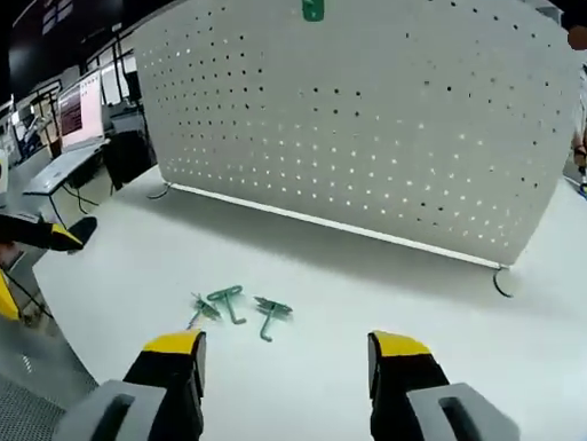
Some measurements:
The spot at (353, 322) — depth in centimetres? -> The distance between the lens and the spot at (353, 322) is 24.6 centimeters.
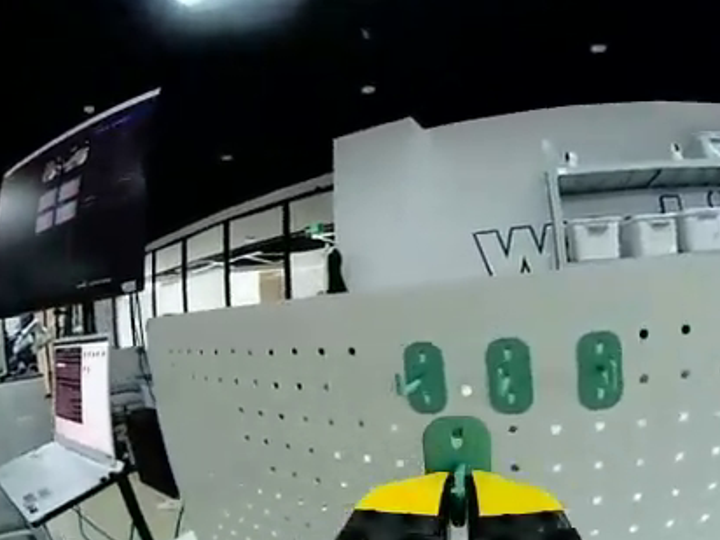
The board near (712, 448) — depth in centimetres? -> The distance between the lens and the board near (712, 448) is 11.8 centimeters.
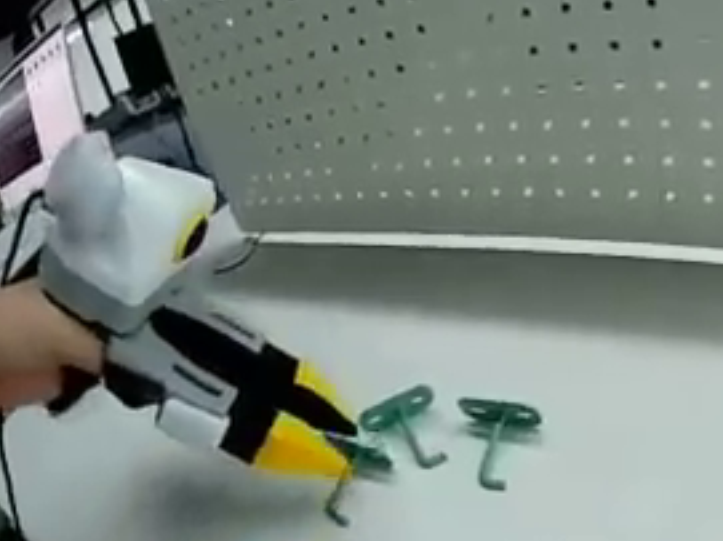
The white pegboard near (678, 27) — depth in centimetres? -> The distance between the lens and the white pegboard near (678, 27) is 25.8 centimeters.
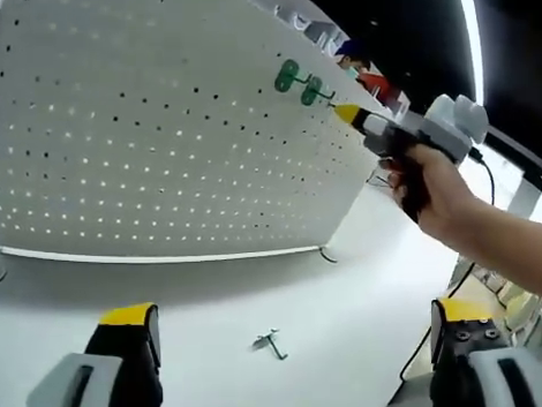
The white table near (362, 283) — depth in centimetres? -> The distance between the lens and the white table near (362, 283) is 54.7 centimeters.
